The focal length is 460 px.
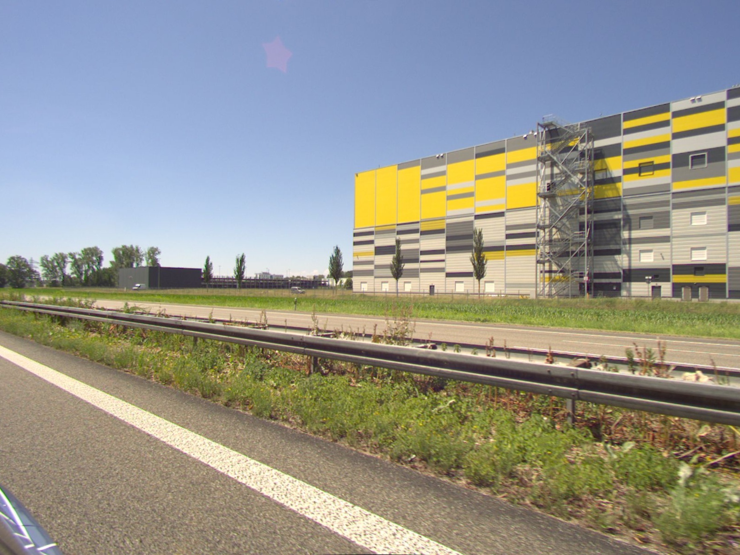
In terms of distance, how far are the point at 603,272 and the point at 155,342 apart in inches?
2884

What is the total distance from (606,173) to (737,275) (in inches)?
886

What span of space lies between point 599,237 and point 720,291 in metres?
17.2

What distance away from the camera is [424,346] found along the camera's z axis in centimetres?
1184

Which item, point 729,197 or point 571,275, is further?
point 571,275

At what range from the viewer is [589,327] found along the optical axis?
23.1m

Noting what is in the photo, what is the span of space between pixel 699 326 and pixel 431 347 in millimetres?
19669

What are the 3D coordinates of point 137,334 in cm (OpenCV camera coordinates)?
(-574, 136, 1148)

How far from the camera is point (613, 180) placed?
233 ft

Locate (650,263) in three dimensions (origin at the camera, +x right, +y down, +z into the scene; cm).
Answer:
(4118, -193, 6711)

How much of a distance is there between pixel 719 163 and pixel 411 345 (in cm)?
6992

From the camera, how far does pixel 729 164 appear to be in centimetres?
6119

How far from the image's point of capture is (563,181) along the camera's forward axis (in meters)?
76.2

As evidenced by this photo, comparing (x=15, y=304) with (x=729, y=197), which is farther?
(x=729, y=197)

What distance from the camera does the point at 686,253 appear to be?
6413 cm

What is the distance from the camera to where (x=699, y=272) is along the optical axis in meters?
63.2

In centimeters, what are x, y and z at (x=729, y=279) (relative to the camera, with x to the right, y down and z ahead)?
(4785, 24, 6075)

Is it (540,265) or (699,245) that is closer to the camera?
(699,245)

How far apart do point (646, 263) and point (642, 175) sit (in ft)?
42.0

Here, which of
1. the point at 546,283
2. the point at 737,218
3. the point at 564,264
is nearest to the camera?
the point at 737,218

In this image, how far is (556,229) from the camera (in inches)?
3010

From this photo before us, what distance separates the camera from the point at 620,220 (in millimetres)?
69934

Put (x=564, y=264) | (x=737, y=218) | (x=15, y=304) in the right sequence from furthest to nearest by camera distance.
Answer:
(x=564, y=264) → (x=737, y=218) → (x=15, y=304)
